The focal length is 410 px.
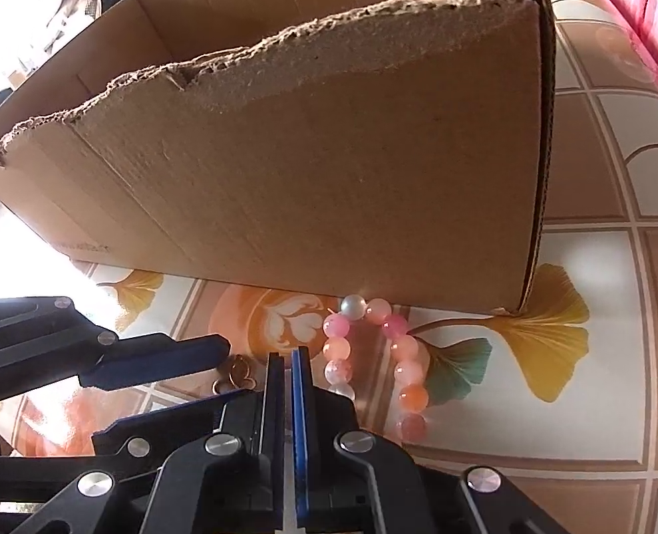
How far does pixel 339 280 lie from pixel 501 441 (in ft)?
0.271

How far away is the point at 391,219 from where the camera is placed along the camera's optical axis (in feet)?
0.371

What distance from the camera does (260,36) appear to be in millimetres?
296

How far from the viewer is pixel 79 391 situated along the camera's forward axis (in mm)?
180

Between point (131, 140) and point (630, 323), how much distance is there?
18.0 cm

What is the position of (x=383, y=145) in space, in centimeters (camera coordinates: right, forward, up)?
(1.3, 9.0, 2.8)

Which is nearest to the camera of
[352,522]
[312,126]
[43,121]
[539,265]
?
[352,522]

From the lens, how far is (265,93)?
8.5 centimetres

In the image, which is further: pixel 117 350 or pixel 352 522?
pixel 117 350

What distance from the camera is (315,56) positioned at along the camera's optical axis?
7.4 cm

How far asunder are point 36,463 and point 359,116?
0.123 metres

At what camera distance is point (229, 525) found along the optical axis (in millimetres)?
67

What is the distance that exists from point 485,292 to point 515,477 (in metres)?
0.062

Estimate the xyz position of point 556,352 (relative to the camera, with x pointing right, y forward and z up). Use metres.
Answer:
(0.080, 0.124, -0.029)

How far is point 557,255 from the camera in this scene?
0.144 meters

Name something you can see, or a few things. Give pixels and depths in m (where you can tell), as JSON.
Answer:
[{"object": "bracelet", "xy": [374, 358]}, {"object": "cardboard box", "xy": [321, 178], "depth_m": 0.107}]

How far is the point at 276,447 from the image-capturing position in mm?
80

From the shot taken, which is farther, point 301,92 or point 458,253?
point 458,253
